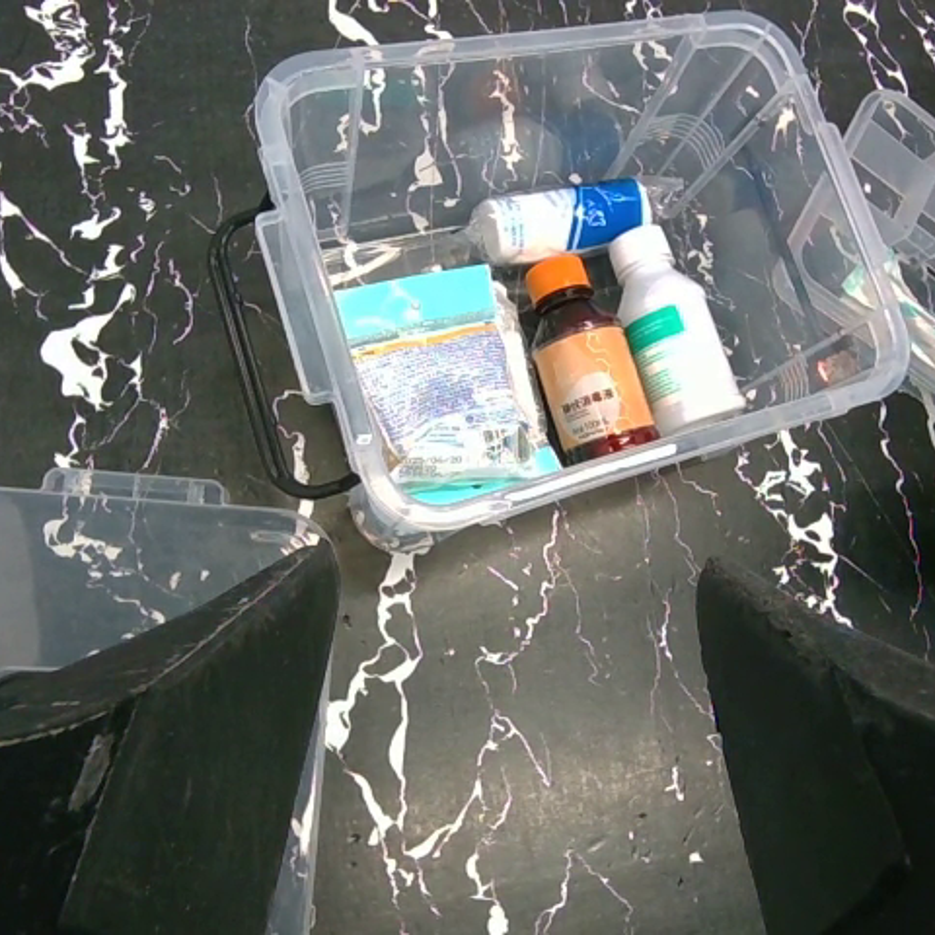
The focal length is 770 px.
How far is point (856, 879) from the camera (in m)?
0.077
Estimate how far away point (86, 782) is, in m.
0.066
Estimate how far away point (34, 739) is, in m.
0.059
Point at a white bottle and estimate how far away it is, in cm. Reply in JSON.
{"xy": [663, 312], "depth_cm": 35.6}
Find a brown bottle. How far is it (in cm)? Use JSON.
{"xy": [595, 390], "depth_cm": 34.0}
